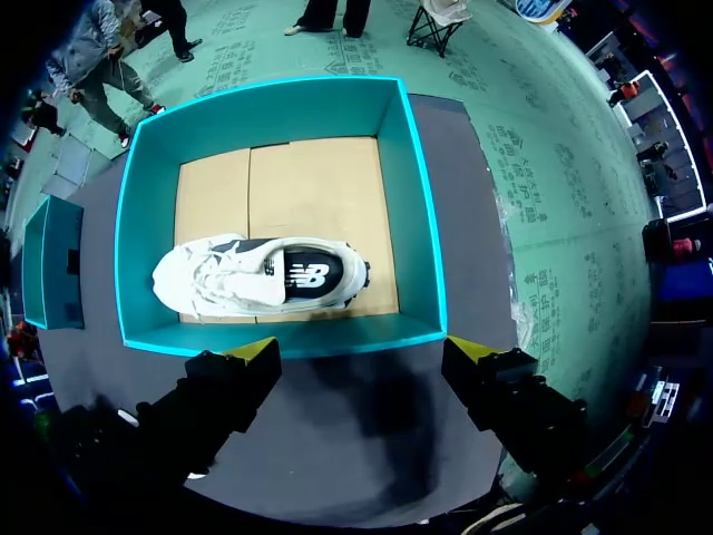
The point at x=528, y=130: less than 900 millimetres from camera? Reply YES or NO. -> NO
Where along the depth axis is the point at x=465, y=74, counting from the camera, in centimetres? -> 140.5
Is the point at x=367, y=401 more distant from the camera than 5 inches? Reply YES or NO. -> YES
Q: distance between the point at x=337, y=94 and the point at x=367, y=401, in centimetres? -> 44.2
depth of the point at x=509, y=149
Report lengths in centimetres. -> 134.8
